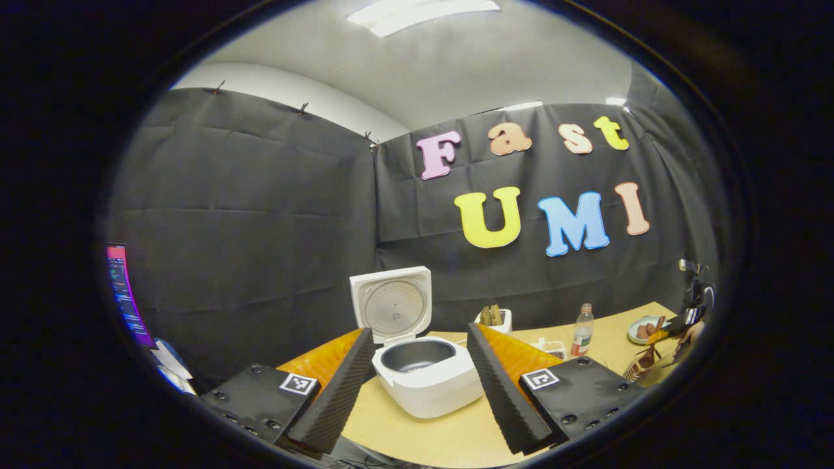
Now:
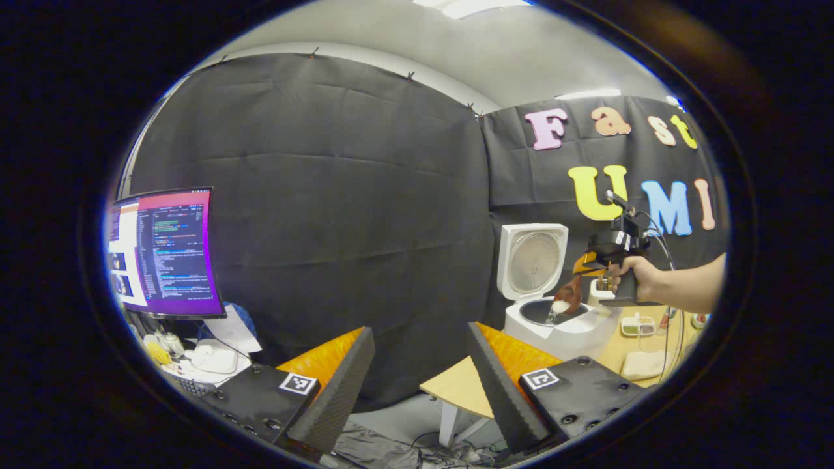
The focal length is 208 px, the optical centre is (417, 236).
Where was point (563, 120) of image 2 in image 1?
[455, 143]
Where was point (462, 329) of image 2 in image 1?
[367, 365]
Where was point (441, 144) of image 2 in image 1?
[322, 183]
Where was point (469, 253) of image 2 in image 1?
hidden
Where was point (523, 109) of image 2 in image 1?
[417, 135]
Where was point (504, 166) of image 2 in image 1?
[391, 199]
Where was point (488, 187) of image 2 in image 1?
[375, 223]
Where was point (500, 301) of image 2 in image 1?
hidden
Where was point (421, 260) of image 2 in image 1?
[303, 304]
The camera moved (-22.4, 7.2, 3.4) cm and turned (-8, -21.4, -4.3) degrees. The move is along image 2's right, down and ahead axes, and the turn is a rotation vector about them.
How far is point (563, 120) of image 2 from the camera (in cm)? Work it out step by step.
Same point in image 1: (455, 143)
Lens distortion: too large to triangulate
Depth by eye ≈ 85.8 cm
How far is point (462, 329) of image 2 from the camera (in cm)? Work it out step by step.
Same point in image 1: (367, 365)
Lens distortion: too large to triangulate
Depth by eye ≈ 113.5 cm
